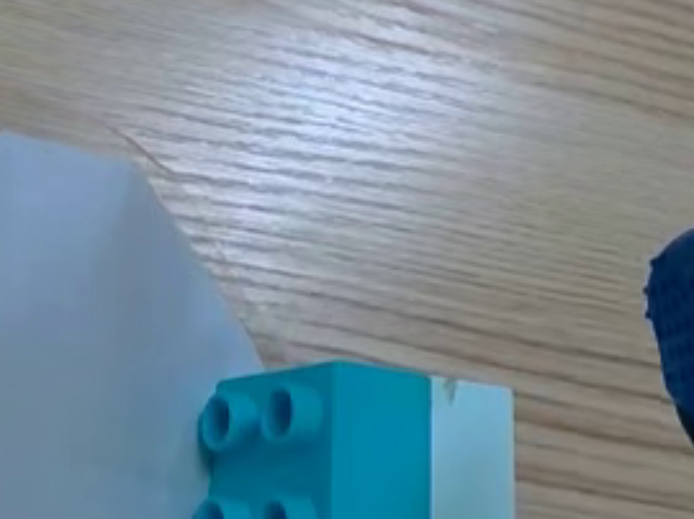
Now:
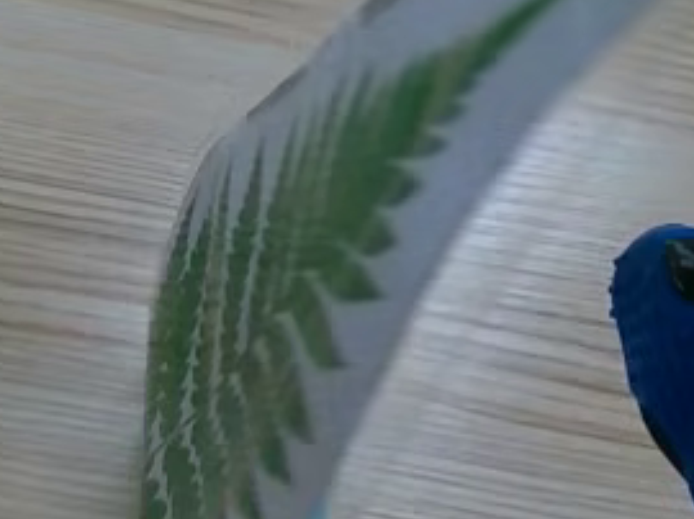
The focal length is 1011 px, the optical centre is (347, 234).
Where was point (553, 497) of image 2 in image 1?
out of view
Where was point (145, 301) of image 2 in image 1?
hidden
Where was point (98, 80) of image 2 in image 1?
out of view
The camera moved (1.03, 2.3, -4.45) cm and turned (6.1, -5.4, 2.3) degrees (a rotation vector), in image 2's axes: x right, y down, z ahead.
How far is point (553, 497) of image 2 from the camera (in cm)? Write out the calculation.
Match in image 1: out of view, so can't triangulate
Depth by eye ~ 22.6 cm
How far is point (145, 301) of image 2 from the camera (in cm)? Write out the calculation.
Match in image 1: hidden, so can't triangulate
Depth by eye ~ 22.8 cm
